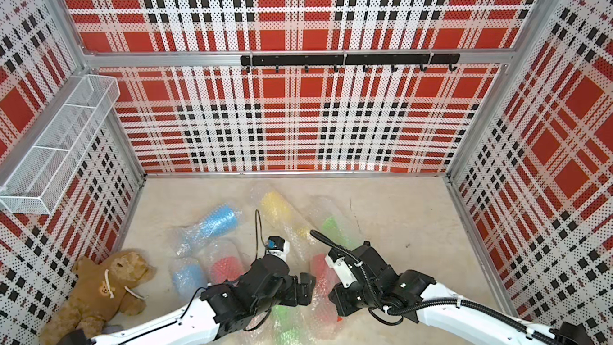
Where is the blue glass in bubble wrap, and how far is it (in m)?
(223, 217), 1.010 m
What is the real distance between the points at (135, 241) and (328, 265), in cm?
65.7
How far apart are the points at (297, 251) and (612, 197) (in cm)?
70.9
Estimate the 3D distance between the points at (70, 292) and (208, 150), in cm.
62.0
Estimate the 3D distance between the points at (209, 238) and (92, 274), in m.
0.32
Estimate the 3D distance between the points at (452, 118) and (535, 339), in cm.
83.4
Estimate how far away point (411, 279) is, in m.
0.60
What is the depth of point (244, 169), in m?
1.29
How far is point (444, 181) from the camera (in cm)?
122.2
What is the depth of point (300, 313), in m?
0.88
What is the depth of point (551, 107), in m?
0.82
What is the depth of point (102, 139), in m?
1.04
